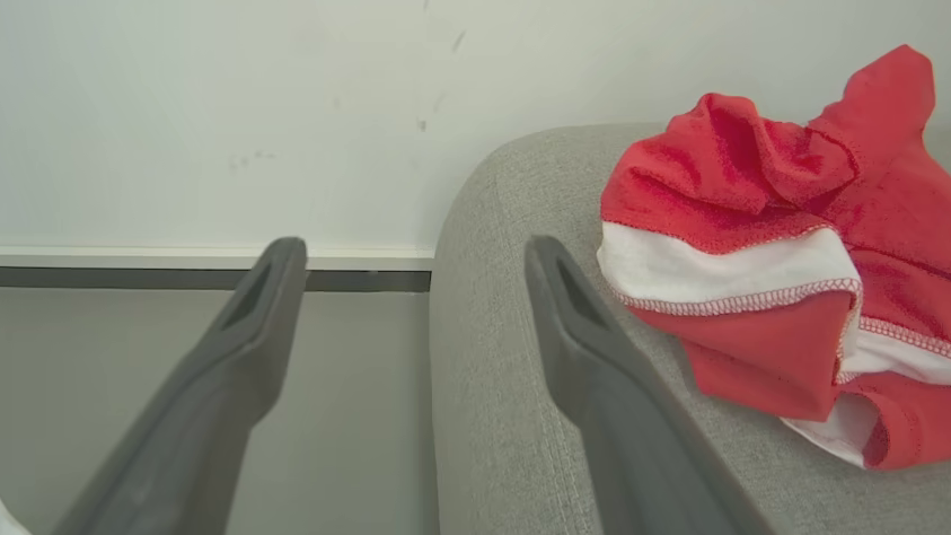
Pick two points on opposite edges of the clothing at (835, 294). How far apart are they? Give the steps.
Actual size ≈ 17.1 cm
Endpoints: (727, 96), (927, 461)
Size in the image = √((927 - 727)² + (461 - 96)²) = 416 px
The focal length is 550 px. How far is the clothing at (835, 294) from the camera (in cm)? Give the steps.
Distance = focal length × actual size / size in the image = 550 × 17.1 / 416 = 22.6 cm
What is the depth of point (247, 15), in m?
0.520
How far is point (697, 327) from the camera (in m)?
0.241
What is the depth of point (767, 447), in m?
0.226
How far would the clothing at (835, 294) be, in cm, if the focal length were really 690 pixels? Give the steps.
Distance = focal length × actual size / size in the image = 690 × 17.1 / 416 = 28.4 cm
